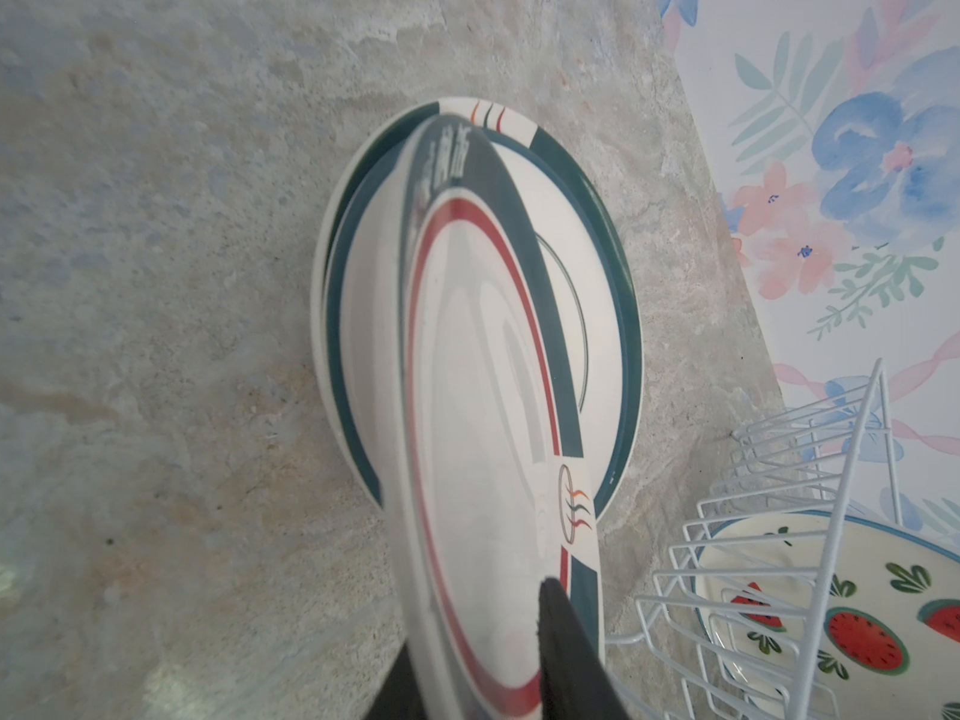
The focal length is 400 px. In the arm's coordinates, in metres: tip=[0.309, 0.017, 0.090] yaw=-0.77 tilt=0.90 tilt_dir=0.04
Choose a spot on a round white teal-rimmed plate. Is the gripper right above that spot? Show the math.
Round white teal-rimmed plate: at (939, 646)
Where the gripper would land: (353, 538)
Offset right in the picture ≈ 0.282 m
Offset up in the picture ≈ -0.076 m
Picture right, in the arm's axes = (cos(yaw), sin(yaw)) = (cos(-0.77), sin(-0.77)) = (0.718, -0.696)
Picture up, in the arm's axes = (-sin(yaw), cos(yaw)) = (0.696, 0.718)
Move = offset right × picture right + offset up × picture up = 0.282 × (0.718, -0.696) + (-0.076) × (0.696, 0.718) = (0.150, -0.251) m
New position = tip + move = (0.309, 0.017) + (0.150, -0.251) = (0.459, -0.234) m
Distance to move = √(0.150² + (-0.251)²) = 0.292 m
Lined up (within 0.02 m)? 0.292 ≥ 0.02, so no
